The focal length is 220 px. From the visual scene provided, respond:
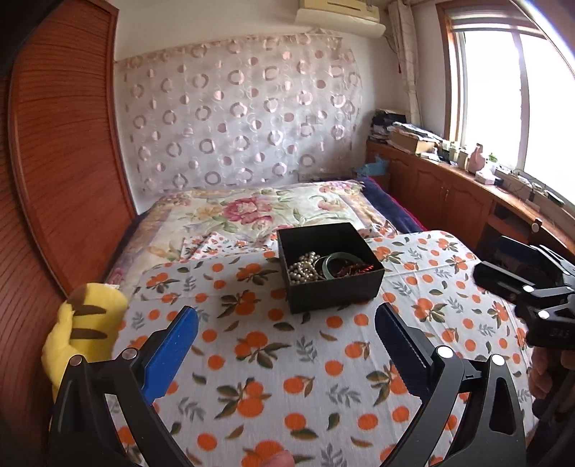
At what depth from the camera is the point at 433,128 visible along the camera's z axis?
153.7cm

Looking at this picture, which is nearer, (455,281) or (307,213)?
(455,281)

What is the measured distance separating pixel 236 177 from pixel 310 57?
1.400m

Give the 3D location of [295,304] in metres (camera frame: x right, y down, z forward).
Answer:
(0.010, 0.075, 0.273)

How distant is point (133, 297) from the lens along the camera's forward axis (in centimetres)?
30.4

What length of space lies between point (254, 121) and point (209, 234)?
1351 millimetres

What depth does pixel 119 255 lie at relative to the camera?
2.533 feet

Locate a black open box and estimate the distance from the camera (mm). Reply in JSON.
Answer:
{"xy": [336, 287], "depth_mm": 267}

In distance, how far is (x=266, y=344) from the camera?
0.815 feet

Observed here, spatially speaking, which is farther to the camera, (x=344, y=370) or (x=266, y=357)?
(x=266, y=357)

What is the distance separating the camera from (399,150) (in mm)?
1618

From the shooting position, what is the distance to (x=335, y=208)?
3.789 ft

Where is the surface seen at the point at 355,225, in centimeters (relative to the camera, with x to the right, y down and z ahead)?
(31.7, -8.7, 99.4)

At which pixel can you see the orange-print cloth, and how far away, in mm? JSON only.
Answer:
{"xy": [272, 359], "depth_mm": 231}

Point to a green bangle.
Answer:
(341, 256)

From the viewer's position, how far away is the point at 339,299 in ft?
0.925

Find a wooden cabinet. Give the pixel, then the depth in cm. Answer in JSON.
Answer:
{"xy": [467, 194], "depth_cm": 103.7}

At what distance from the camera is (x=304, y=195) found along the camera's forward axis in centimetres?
128.2

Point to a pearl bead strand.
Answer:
(304, 268)

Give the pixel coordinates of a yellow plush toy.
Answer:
(83,334)

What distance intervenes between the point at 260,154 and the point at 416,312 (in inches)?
78.47

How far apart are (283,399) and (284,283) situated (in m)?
0.176

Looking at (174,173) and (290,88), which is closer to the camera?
(290,88)
